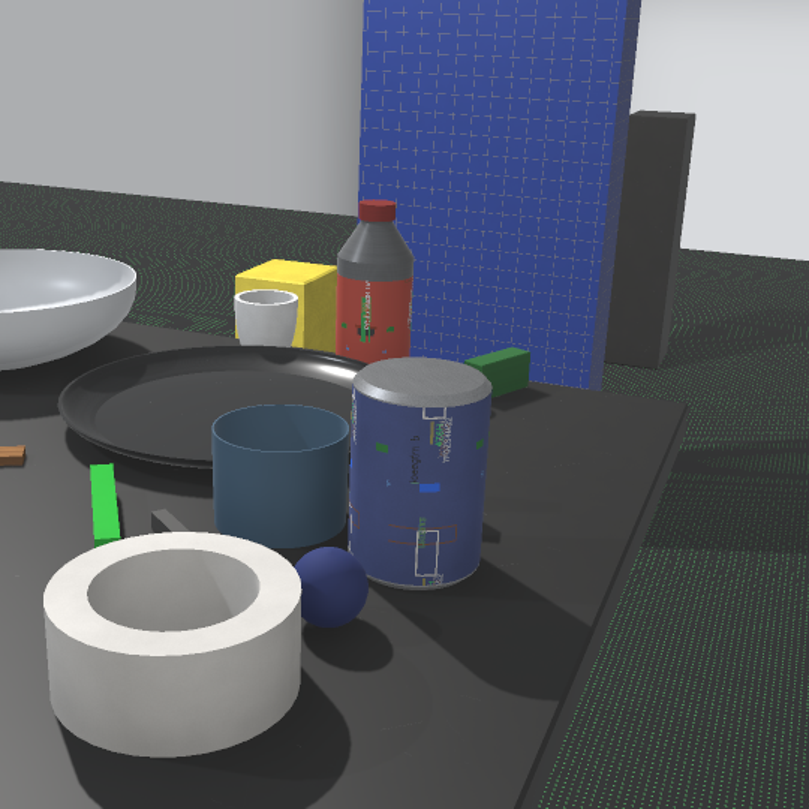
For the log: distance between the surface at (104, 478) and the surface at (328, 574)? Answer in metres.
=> 0.20 m
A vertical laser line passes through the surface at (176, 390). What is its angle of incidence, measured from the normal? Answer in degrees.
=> 0 degrees
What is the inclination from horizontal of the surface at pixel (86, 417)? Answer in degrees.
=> 22 degrees
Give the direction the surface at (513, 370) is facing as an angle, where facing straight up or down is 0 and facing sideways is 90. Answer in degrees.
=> 90 degrees
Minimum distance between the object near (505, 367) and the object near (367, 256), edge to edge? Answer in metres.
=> 0.06 m
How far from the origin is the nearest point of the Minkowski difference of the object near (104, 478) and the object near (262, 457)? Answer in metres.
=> 0.06 m
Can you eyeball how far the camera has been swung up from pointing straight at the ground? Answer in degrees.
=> 71 degrees
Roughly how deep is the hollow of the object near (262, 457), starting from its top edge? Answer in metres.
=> 0.05 m
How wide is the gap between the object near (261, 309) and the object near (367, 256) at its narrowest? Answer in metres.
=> 0.04 m
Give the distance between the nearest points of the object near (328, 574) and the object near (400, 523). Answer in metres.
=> 0.03 m
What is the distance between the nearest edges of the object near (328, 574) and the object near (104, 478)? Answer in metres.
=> 0.11 m
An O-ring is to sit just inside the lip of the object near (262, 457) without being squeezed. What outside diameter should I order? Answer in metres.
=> 0.08 m
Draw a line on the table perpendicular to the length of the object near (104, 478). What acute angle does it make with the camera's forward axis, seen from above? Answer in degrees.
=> 74 degrees
